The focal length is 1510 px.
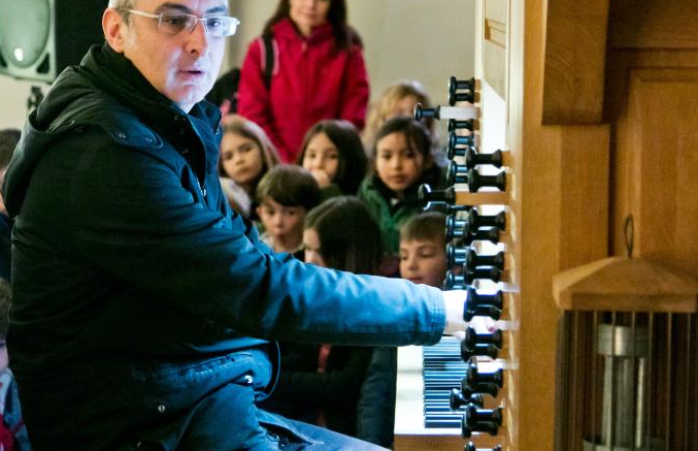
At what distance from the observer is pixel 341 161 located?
17.4ft

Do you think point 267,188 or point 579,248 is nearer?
point 579,248

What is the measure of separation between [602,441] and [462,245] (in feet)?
2.26

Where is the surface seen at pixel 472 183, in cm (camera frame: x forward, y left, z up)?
(203, -17, 6)

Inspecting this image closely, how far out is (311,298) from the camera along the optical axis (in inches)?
85.5

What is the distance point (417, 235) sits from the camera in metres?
3.73

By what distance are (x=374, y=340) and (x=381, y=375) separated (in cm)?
135

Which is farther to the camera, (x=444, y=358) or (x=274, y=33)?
(x=274, y=33)

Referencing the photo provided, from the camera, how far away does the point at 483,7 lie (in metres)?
3.30

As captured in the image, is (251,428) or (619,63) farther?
(251,428)

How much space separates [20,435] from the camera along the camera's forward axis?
3865 mm

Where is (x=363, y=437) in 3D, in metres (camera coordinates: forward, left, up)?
(3.49, -0.03, -0.49)

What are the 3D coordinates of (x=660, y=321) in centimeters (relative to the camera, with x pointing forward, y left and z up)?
(166, -34, -11)

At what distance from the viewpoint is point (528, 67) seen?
1.77 metres

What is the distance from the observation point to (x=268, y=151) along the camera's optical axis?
18.5 ft

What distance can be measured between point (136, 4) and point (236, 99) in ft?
15.8

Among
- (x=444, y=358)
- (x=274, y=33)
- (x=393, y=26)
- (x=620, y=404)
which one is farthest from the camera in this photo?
(x=393, y=26)

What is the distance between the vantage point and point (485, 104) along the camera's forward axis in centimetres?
305

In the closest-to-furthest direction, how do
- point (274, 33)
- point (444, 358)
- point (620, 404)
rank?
point (620, 404), point (444, 358), point (274, 33)

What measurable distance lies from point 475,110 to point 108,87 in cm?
106

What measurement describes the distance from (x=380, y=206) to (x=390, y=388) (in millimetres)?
1384

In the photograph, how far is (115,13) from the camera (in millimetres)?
2301

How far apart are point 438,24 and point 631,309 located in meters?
6.31
